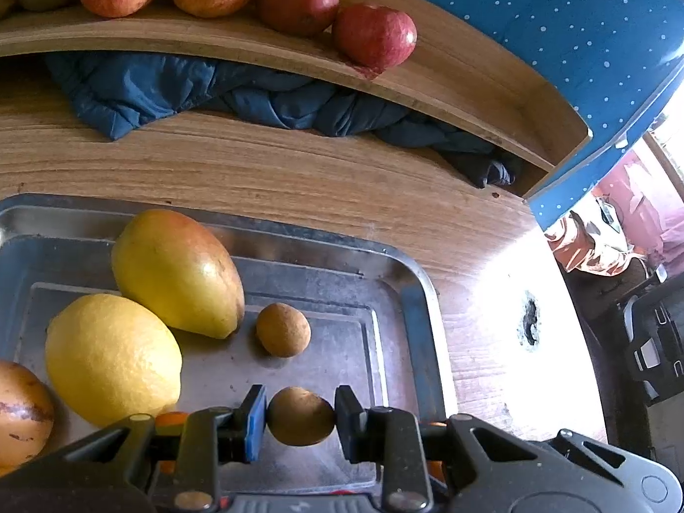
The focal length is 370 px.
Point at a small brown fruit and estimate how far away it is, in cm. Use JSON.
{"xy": [282, 328], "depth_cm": 18.4}
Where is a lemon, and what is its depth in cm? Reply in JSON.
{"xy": [112, 359], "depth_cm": 12.1}
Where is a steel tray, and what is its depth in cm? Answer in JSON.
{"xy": [33, 252], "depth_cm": 16.9}
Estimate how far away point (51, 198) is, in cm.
17.2
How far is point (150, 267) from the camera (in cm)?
14.6
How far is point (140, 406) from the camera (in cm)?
12.8
